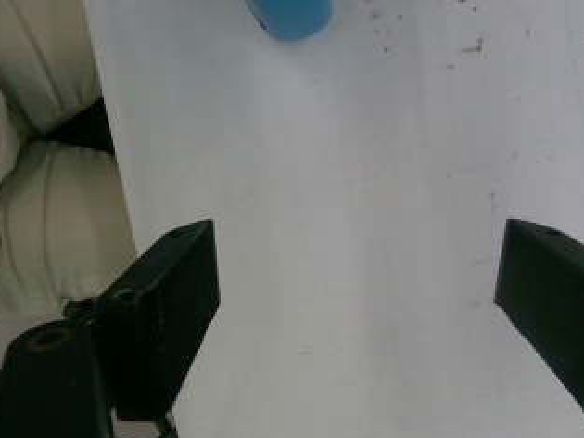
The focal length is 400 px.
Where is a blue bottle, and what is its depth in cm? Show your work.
Position in the image: (292, 19)
Edge pixels: (258, 20), (329, 20)
Apparent size = 329 - 258 = 71 px
True size ≈ 4.1 cm
Distance = focal length * true size / apparent size = 400 * 4.1 / 71 = 23.1 cm
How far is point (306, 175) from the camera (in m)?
0.26
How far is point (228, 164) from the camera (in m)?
0.26
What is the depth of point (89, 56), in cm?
41.7
